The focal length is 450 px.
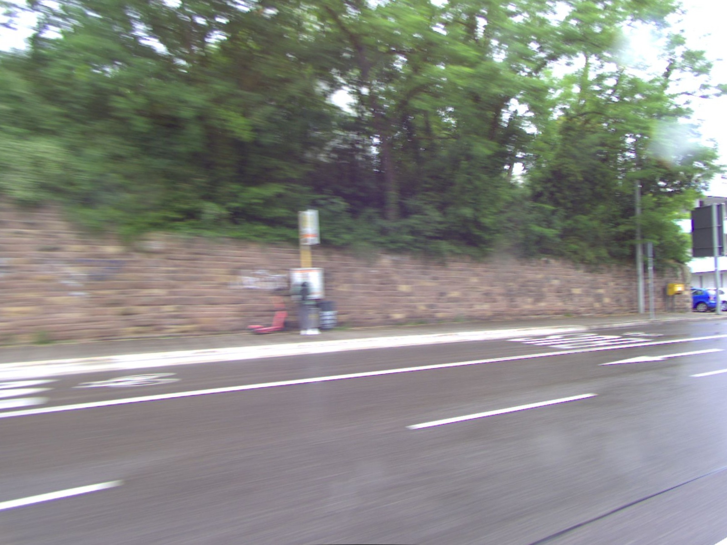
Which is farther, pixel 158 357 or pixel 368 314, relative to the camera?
pixel 368 314

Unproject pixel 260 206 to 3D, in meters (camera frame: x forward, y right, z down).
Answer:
(13.14, -3.02, -1.85)

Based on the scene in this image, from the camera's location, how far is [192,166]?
12794 millimetres

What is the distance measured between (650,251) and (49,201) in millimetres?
25100

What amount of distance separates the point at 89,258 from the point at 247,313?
4090mm

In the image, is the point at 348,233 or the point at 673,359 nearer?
the point at 673,359

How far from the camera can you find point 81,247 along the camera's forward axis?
35.4 ft

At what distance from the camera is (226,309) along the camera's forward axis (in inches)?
490

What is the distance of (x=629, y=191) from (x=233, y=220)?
1979 centimetres

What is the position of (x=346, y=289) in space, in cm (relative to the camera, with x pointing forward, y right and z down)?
(1433, -55, 54)

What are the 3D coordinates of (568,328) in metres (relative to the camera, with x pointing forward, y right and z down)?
(15.66, 7.19, 1.87)

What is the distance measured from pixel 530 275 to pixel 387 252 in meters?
7.15

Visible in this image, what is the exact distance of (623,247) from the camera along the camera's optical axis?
21.4 meters

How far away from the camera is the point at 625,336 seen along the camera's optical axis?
1304 cm

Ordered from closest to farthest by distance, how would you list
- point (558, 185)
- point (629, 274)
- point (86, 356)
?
point (86, 356) < point (558, 185) < point (629, 274)

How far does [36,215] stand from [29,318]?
2.29 m

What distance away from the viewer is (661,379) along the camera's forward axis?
7.14m

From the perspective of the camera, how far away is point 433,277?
16104 millimetres

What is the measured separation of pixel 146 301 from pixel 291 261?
13.3 ft

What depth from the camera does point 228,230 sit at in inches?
497

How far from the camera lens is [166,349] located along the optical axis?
9.82 meters

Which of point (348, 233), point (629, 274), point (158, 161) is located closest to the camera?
point (158, 161)

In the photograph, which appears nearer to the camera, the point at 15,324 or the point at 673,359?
the point at 673,359
